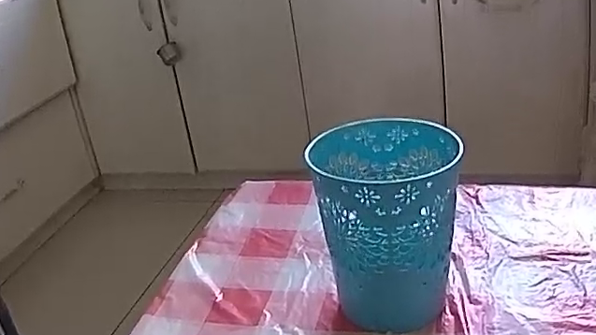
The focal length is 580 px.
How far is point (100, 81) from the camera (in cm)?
164.1
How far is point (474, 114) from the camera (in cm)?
136.3
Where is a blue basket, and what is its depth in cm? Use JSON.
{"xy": [398, 229], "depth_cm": 43.5}
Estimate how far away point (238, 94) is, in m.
1.543
